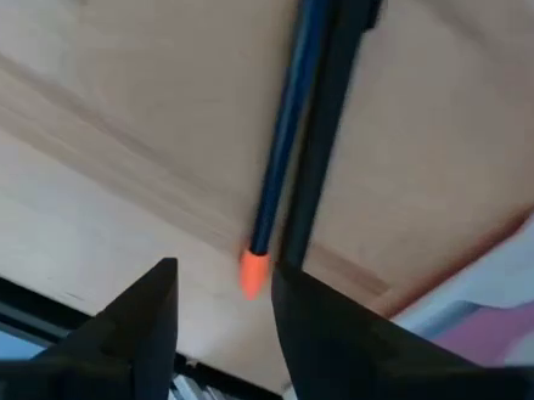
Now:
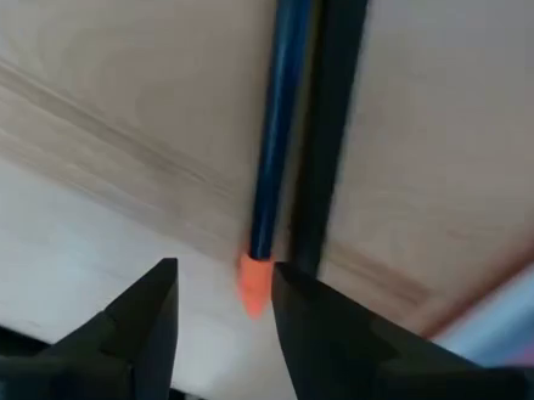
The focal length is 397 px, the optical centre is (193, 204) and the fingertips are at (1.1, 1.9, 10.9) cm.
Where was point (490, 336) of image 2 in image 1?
[428, 321]
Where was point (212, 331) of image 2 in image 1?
[212, 307]
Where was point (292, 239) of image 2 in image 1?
[283, 239]
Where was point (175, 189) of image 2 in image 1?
[190, 193]
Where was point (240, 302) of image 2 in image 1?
[239, 287]
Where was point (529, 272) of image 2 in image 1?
[462, 275]
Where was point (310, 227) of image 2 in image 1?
[298, 232]
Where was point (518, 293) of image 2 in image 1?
[453, 290]
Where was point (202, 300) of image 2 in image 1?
[204, 282]
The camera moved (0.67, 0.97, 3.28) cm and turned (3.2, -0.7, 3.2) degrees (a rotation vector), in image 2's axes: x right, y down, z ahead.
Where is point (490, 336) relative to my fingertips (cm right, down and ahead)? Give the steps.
In image 1: (428, 321)
Lens distortion: small
Corrected for the turn = (428, 321) rotated by (-3.2, 0.7, -3.2) degrees = (446, 333)
Parallax in x = 446 - 490 = -44 px
Pixels from centre = 446 - 193 = 253 px
Depth = (focal length × move right - pixels from centre × move ahead) / parallax = (397 × 0.67 - 253 × 3.28) / (-44) = (265.99 - 829.84) / (-44) = -563.85 / (-44) = 12.8 cm
Right of the camera = (x - centre x) × depth / focal length = (490 - 193) × 12.8 / 397 = 9.6 cm
Down from the camera = (y - centre y) × depth / focal length = (336 - 204) × 12.8 / 397 = 4.3 cm
Offset = (right, down, depth) - fingertips = (9.6, 4.3, 12.8) - (1.1, 1.9, 10.9) = (8.5, 2.4, 1.9) cm
Between the fingers? no
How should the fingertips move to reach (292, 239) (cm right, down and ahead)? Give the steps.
In image 1: (283, 239)
Lens distortion: small
Corrected for the turn = (283, 239) rotated by (-3.2, 0.7, -3.2) degrees = (291, 256)
Parallax in y = 256 - 239 = 17 px
Pixels from centre = 256 - 204 = 52 px
Depth = (focal length × move down - pixels from centre × move ahead) / parallax = (397 × 0.97 - 52 × 3.28) / 17 = (385.09 - 170.56) / 17 = 214.53 / 17 = 12.6 cm
Right of the camera = (x - centre x) × depth / focal length = (292 - 193) × 12.6 / 397 = 3.1 cm
Down from the camera = (y - centre y) × depth / focal length = (239 - 204) × 12.6 / 397 = 1.1 cm
Offset = (right, down, depth) - fingertips = (3.1, 1.1, 12.6) - (1.1, 1.9, 10.9) = (2.0, -0.8, 1.7) cm
Between the fingers? no
